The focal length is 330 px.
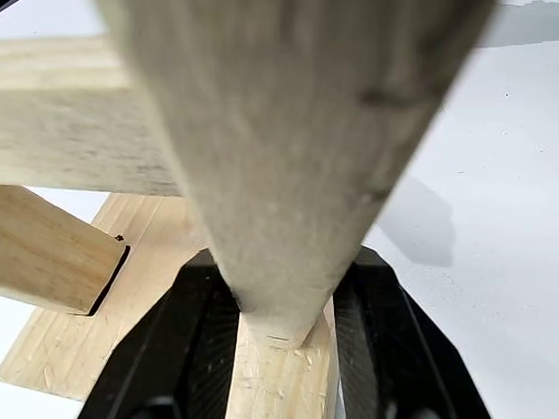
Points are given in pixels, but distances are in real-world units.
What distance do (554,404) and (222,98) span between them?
175 mm

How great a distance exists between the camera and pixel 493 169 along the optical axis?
0.671 ft

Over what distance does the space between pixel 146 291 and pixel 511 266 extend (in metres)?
0.18

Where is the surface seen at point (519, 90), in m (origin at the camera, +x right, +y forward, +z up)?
(0.179, 0.245, 0.088)

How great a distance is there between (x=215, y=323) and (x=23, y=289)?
115 millimetres

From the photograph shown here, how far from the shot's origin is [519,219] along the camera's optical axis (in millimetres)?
181

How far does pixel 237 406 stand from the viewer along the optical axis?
0.13 meters

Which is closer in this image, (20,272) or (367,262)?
(367,262)

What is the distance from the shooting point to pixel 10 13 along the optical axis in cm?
49.4

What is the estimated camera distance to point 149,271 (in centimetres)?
16.8

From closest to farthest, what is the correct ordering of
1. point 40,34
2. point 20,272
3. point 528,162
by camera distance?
point 20,272
point 528,162
point 40,34

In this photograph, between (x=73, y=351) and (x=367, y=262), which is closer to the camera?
(x=367, y=262)

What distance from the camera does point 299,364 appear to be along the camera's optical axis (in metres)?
0.13

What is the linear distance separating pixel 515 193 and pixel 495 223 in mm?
27

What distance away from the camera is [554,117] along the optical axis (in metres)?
0.23

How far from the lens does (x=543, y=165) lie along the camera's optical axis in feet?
0.66

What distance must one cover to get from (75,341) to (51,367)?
1.7cm

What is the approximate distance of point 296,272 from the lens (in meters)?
0.06

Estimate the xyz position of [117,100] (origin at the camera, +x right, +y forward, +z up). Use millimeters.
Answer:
(-25, 53, 16)

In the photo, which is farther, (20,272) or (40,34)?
(40,34)

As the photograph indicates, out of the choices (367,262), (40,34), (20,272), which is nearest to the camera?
(367,262)

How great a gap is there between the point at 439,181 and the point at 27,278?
0.708ft

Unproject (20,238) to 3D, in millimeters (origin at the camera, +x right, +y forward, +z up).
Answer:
(-100, 134, -11)
